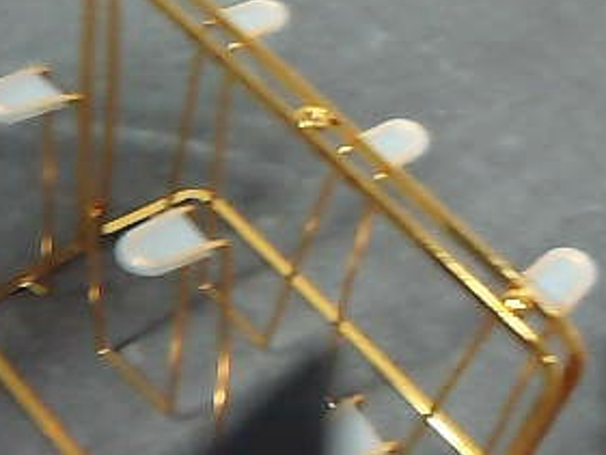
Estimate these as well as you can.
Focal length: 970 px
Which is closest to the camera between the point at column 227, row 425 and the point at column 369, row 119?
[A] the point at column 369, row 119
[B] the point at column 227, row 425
B
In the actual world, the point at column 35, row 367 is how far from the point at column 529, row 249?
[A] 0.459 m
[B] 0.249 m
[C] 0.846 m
B
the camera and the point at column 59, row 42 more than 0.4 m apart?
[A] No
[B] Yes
B
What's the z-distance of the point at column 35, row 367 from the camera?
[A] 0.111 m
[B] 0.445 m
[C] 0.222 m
B
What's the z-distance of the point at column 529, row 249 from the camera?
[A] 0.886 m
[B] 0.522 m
B
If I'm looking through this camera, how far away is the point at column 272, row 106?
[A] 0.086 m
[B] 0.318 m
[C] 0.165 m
B
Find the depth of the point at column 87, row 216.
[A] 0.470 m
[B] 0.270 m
A
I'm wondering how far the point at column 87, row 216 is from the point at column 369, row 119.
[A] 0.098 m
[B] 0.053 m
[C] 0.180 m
C
